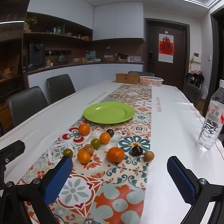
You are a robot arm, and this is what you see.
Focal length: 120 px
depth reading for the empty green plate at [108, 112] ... 50.1 cm.
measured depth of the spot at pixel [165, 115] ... 48.8 cm.
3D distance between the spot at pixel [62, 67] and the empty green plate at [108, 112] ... 114.4 cm.
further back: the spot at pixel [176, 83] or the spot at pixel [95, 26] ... The spot at pixel [176, 83].
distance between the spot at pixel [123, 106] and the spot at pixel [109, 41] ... 210.4 cm.
